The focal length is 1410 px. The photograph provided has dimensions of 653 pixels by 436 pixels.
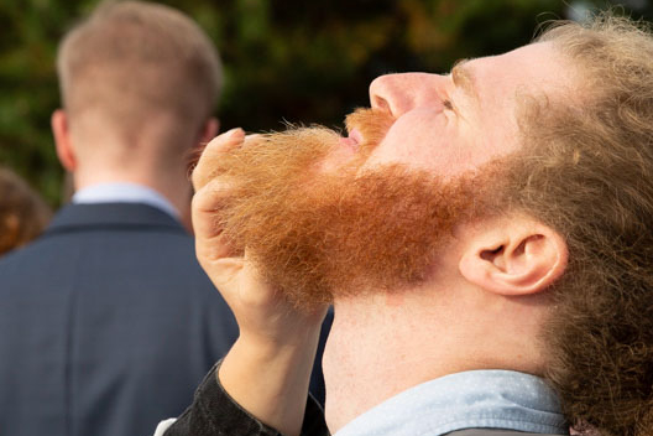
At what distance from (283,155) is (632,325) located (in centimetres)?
40

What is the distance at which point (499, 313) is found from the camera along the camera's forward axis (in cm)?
146

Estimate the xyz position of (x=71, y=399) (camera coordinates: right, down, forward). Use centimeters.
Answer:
(-52, 37, 285)

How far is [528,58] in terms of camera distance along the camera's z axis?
1.55 m

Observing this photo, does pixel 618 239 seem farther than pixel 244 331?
No

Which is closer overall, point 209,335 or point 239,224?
point 239,224

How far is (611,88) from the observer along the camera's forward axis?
4.84 ft

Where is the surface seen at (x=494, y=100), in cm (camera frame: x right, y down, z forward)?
(17, -12, 150)

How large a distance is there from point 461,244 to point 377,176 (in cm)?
11

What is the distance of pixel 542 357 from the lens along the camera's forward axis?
57.7 inches

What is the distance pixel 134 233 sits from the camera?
2978mm

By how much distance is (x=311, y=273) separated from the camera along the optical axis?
1.53 metres

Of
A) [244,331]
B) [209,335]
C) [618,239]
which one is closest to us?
[618,239]

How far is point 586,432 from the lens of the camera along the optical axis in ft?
5.03

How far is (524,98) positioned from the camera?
1.48m

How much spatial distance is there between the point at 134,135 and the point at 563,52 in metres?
1.71

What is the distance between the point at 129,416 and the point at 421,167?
149cm

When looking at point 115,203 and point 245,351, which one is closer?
point 245,351

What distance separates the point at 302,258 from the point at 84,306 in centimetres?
144

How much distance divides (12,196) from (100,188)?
3.33 feet

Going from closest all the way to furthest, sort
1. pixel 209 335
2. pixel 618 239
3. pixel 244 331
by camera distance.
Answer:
pixel 618 239 → pixel 244 331 → pixel 209 335

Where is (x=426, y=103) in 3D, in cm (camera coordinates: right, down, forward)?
(10, -12, 153)

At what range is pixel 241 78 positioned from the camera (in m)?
7.93
